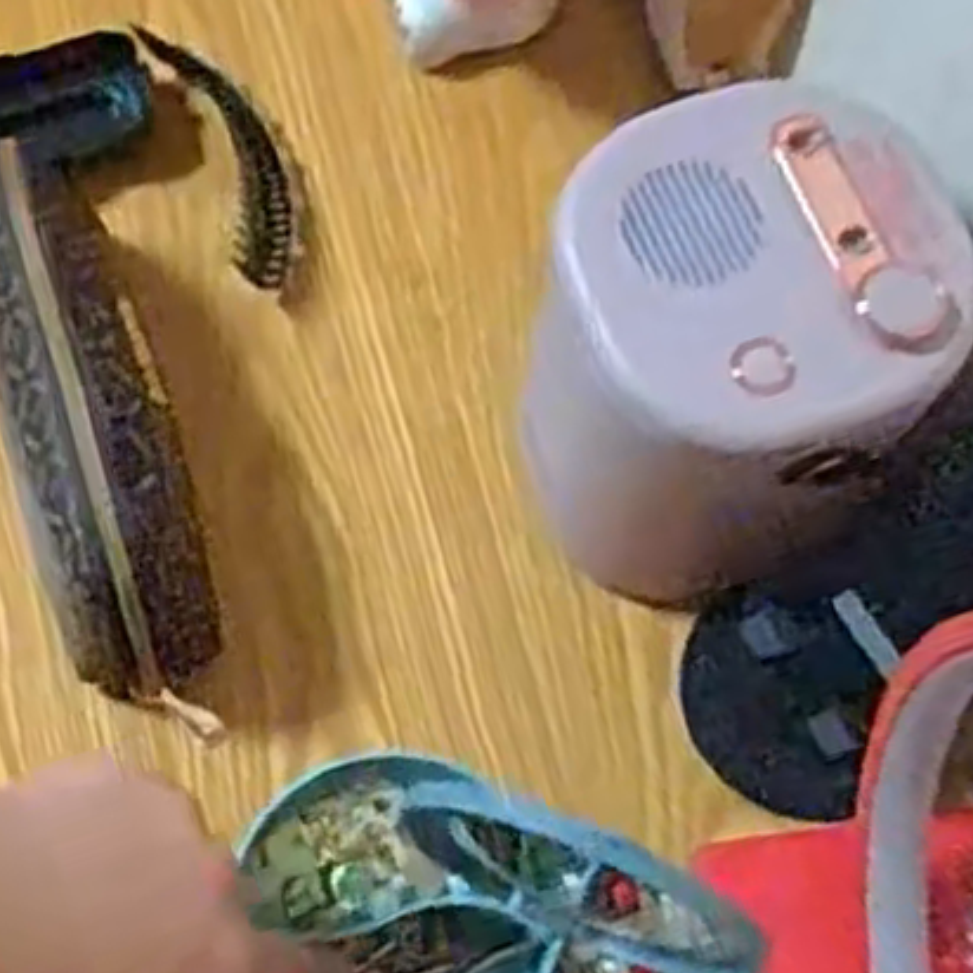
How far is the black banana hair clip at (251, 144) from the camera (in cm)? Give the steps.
Opposite edges: (163, 38), (275, 292)
Real span ≈ 11.5 cm
Apparent span = √((275 - 163)² + (292 - 38)²) = 278 px
Focal length ≈ 1500 px
Distance from the camera = focal length × real span / apparent span = 1500 × 11.5 / 278 = 62.1 cm
